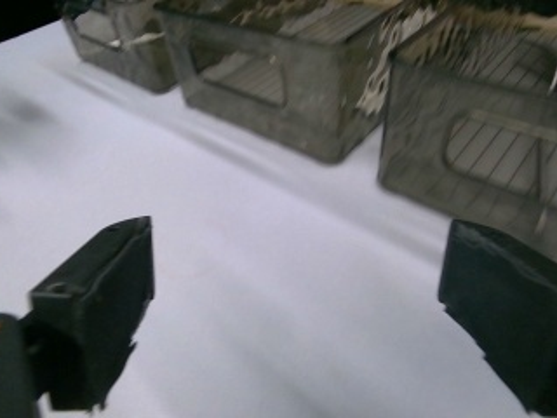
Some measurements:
Pick the nearer of the point at 114,323 and the point at 317,305. Return JSON. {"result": "point at 114,323"}
which is nearer, the point at 117,126 or the point at 187,389
Return JSON. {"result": "point at 187,389"}
distance camera the point at 394,218
(Unit: inches) Return JSON. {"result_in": 7.9}
Estimate depth: the point at 204,157. (Unit: inches) Return JSON. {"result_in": 10.0}
